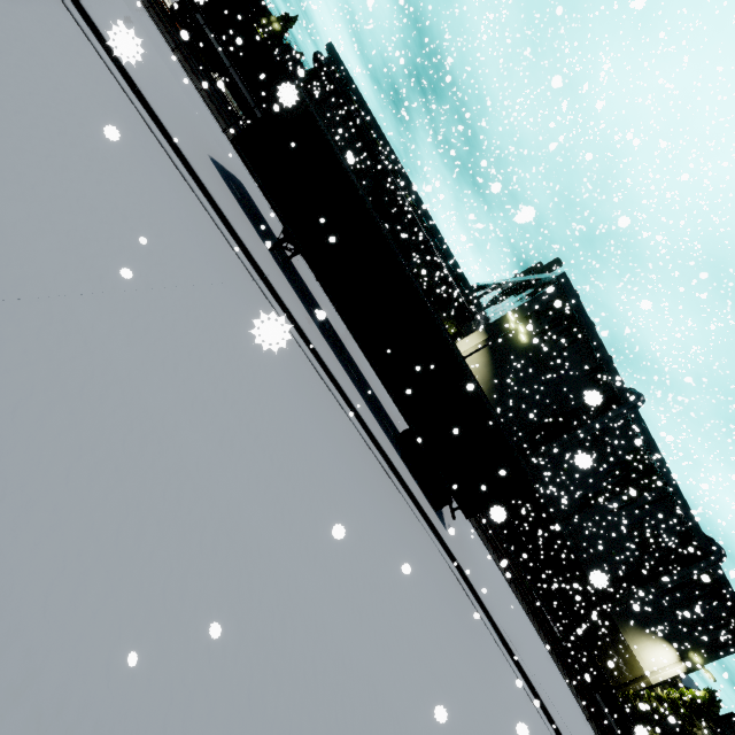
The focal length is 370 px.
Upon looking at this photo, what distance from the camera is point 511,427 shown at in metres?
33.6

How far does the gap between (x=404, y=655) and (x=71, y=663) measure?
5.58m

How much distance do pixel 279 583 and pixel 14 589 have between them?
2.75m

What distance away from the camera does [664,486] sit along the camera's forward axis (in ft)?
110

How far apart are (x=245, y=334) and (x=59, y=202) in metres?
3.53

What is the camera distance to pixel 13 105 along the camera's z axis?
4.90m

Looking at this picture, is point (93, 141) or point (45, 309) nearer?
point (45, 309)

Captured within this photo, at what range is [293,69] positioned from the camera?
77688 millimetres

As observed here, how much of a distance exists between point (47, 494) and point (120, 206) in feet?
16.5

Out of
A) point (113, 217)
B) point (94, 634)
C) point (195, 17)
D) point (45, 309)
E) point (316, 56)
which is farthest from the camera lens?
point (316, 56)

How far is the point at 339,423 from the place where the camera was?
32.8 feet

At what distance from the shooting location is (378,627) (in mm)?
6016

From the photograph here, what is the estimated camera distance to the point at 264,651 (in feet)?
12.3

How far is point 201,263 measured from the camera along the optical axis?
7.57 m

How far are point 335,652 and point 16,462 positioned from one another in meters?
4.19

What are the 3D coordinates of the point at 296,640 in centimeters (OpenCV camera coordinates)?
(-81, 314, 423)

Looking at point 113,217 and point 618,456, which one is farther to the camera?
point 618,456

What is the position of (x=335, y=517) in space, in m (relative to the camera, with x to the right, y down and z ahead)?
(-0.58, 2.77, 6.79)

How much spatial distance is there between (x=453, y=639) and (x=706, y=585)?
1698 inches

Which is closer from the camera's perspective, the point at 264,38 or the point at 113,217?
the point at 113,217

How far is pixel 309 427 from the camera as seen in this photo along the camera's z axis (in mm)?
7961

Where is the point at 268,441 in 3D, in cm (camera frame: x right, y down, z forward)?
(-164, 122, 606)

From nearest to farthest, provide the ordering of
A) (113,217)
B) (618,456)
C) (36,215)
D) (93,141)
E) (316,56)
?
(36,215)
(113,217)
(93,141)
(618,456)
(316,56)
